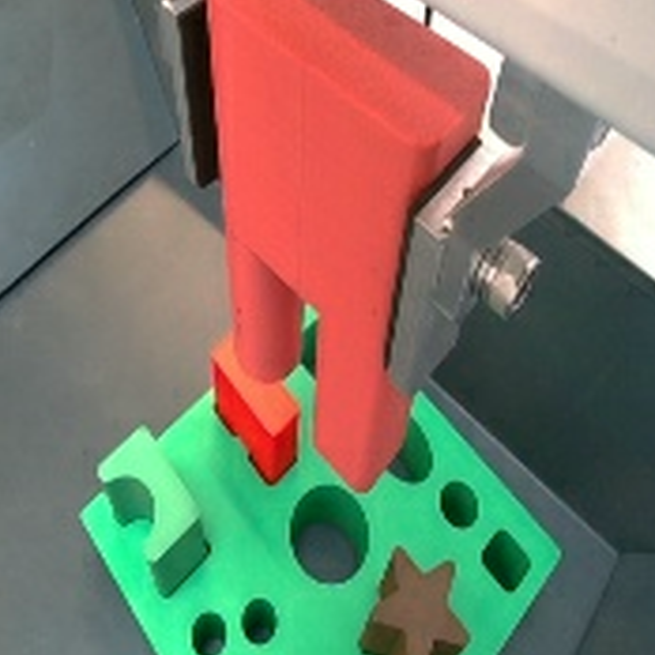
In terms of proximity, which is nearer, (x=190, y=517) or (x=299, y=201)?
(x=299, y=201)

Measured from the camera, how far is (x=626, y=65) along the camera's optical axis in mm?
69

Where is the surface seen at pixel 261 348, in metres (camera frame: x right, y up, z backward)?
(-0.021, -0.005, -0.184)

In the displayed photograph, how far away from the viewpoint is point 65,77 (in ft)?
1.774

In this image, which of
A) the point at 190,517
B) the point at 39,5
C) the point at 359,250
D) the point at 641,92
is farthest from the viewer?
the point at 39,5

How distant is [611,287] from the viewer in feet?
1.304

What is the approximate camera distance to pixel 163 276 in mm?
533

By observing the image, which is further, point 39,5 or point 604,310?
point 39,5

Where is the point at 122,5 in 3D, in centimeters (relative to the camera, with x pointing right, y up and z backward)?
(-20.3, 23.9, -57.4)

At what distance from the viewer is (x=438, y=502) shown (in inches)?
15.97

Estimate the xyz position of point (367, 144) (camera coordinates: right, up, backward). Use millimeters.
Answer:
(7, 25, -111)

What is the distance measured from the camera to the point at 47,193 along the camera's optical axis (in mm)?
528

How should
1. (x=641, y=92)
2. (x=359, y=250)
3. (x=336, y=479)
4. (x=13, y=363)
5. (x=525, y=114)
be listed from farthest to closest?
1. (x=13, y=363)
2. (x=336, y=479)
3. (x=359, y=250)
4. (x=525, y=114)
5. (x=641, y=92)

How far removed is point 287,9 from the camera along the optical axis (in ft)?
0.387

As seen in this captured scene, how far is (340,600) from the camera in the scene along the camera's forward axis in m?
0.369

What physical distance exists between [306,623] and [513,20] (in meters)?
0.332

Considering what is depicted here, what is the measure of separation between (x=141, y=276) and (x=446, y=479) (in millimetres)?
302

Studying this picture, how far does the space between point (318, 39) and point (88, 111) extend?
0.507 m

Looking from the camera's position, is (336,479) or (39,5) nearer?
(336,479)

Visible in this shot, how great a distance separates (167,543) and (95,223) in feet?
1.026

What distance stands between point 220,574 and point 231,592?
0.012m

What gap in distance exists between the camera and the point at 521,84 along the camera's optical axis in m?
0.094

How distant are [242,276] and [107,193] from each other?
44.7cm
